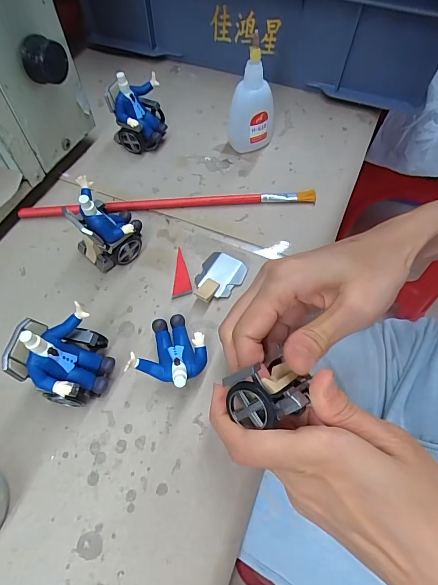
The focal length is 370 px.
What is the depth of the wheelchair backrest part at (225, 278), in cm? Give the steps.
Edge pixels: (238, 259), (215, 298)
Real size across the view ≈ 3.6 cm
Size in pixels = √((238 − 215)² + (298 − 259)²) = 45 px
Depth = focal length × real size / size in pixels = 370 × 3.6 / 45 = 29.6 cm
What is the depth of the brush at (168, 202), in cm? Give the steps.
Edge pixels: (18, 212), (316, 195)
Real size across the view ≈ 26.7 cm
Size in pixels = √((316 − 18)² + (212 − 195)²) = 298 px
Depth = focal length × real size / size in pixels = 370 × 26.7 / 298 = 33.2 cm
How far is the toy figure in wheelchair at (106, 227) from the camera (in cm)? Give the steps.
Edge pixels: (65, 209), (131, 263)
Real size across the view ≈ 6.5 cm
Size in pixels = √((131 − 65)² + (263 − 209)²) = 85 px
Depth = focal length × real size / size in pixels = 370 × 6.5 / 85 = 28.3 cm
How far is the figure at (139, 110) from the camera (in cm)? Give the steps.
Edge pixels: (122, 71), (139, 154)
Real size across the view ≈ 8.2 cm
Size in pixels = √((139 − 122)² + (154 − 71)²) = 85 px
Depth = focal length × real size / size in pixels = 370 × 8.2 / 85 = 35.7 cm
